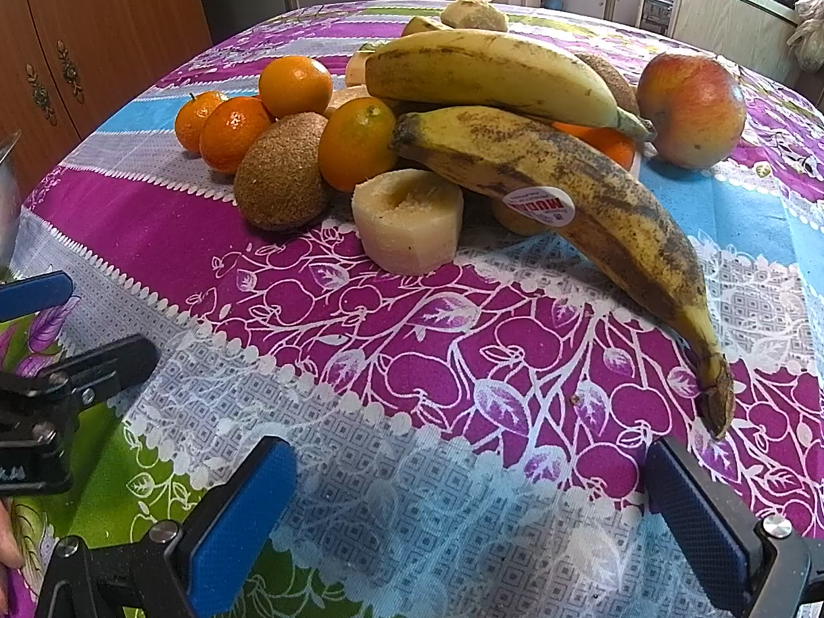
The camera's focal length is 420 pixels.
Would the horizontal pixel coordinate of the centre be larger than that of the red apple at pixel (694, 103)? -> no
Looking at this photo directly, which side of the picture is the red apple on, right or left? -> right
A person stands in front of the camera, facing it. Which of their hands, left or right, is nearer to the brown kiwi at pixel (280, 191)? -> right
